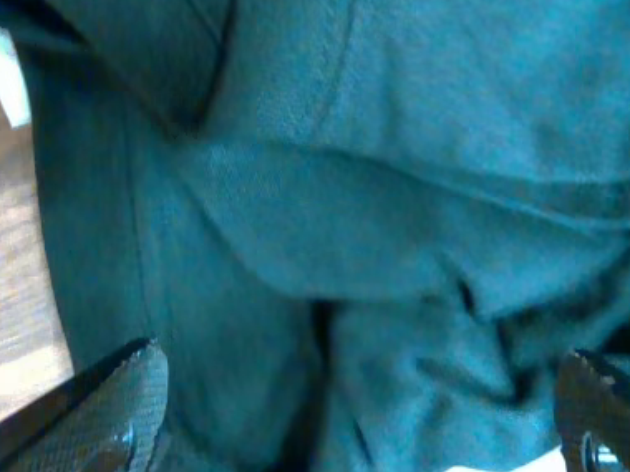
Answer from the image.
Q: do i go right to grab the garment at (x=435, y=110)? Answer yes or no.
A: Yes.
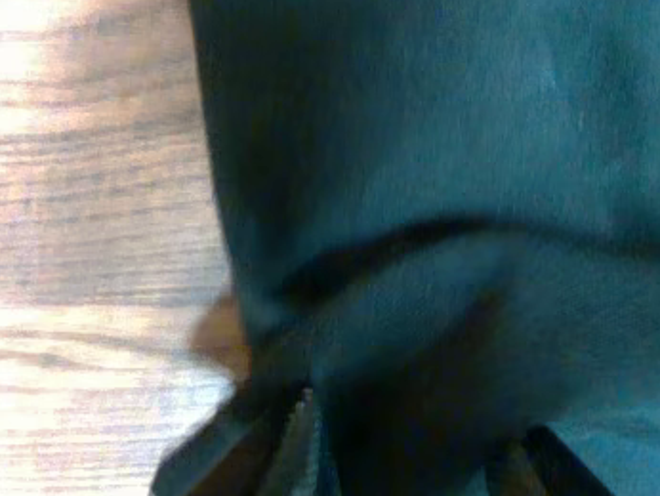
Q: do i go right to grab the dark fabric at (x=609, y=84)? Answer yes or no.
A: Yes.
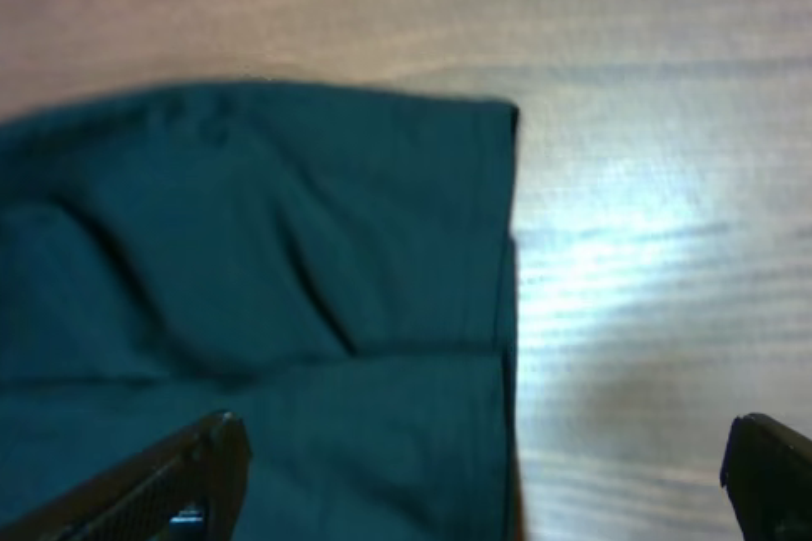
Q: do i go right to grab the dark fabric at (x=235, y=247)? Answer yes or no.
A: No.
